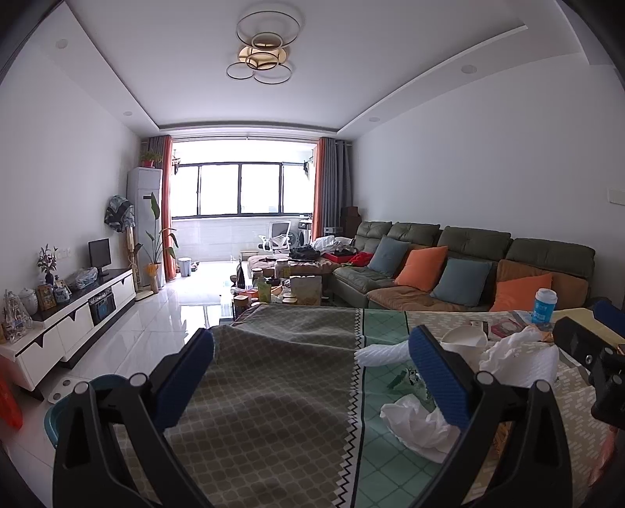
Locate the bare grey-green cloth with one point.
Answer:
(254, 391)

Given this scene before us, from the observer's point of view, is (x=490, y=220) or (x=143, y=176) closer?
(x=490, y=220)

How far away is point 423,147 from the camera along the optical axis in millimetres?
2177

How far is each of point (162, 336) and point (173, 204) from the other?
3371 millimetres

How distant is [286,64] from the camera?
5.266 feet

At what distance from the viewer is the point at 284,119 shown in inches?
114.14

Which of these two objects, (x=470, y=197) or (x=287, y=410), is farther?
(x=470, y=197)

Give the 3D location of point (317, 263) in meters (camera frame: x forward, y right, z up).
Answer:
(2.498, 0.046, -0.032)

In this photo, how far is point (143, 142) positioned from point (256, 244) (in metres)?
2.806

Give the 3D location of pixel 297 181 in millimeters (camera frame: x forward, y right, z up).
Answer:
(4726, -323, 1593)

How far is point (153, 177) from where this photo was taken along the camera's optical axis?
2.549 meters

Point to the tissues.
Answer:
(422, 426)

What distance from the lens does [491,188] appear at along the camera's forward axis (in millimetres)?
1432

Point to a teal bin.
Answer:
[54, 417]

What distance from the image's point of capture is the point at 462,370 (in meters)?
0.066

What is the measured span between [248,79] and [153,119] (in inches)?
60.17

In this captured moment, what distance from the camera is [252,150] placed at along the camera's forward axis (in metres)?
4.069

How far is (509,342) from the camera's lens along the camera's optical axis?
0.159 metres

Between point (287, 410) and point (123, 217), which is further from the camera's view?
point (123, 217)

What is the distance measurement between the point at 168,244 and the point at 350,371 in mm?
3424
